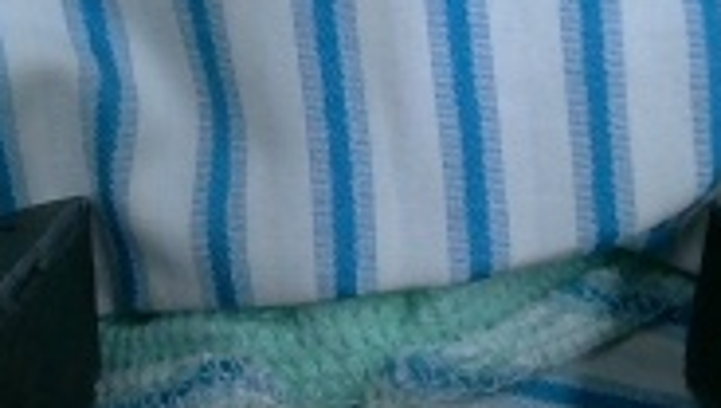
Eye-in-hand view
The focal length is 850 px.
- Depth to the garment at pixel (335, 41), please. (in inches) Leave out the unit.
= 3.5
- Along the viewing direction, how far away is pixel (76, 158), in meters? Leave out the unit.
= 0.089
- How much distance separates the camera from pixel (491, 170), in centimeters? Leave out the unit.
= 9.1
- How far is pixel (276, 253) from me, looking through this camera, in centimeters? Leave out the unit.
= 9.0
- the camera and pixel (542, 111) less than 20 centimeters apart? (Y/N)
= Y
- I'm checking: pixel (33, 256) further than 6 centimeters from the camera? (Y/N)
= Y
